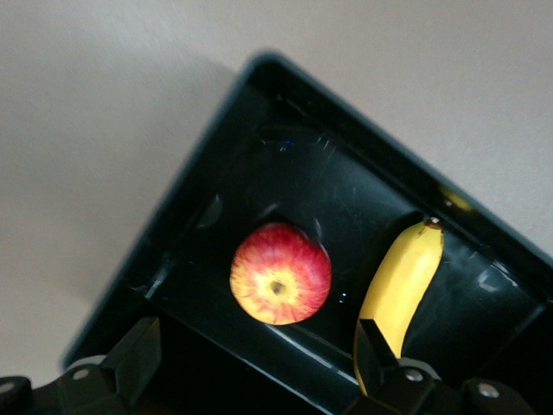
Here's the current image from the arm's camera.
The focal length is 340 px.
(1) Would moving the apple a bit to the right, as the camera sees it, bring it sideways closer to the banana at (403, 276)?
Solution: yes
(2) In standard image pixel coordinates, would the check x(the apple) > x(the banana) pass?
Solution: no
